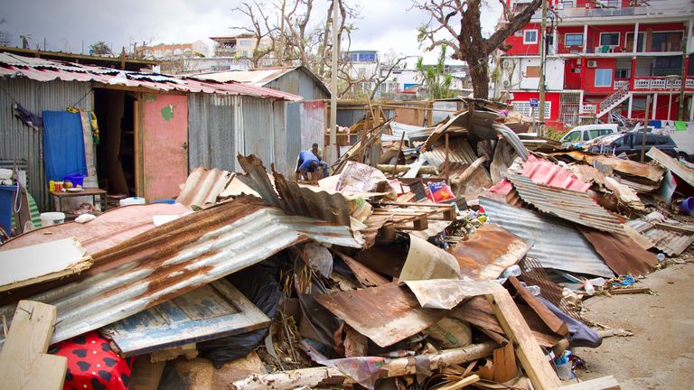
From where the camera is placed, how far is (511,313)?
4.73 metres

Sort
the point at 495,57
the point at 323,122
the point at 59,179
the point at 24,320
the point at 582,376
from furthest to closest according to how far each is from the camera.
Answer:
the point at 495,57 → the point at 323,122 → the point at 59,179 → the point at 582,376 → the point at 24,320

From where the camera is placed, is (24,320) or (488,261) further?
(488,261)

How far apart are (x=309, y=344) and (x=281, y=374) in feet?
2.22

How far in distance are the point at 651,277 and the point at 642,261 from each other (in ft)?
1.17

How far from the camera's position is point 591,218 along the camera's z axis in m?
8.95

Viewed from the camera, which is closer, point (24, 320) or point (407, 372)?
point (24, 320)

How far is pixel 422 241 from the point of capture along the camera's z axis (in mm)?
5258

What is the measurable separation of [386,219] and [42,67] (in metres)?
7.10

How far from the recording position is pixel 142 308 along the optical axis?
363 centimetres

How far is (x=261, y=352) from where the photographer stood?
13.7 feet

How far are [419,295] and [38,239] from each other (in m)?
3.27

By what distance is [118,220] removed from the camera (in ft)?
17.0

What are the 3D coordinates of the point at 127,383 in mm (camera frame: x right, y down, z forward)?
(-1351, 1161, 3297)

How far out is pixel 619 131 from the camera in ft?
79.1

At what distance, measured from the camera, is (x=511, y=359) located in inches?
176

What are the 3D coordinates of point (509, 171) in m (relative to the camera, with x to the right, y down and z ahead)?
(3.16, -0.47, 10.41)

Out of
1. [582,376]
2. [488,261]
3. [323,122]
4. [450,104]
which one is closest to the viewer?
[582,376]

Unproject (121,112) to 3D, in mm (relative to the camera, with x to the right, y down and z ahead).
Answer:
(-4548, -1668, 10789)

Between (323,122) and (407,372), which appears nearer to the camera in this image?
(407,372)

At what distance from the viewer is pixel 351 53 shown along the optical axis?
6094 cm

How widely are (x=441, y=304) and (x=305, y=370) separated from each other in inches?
51.4

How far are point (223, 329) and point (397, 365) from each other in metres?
1.36
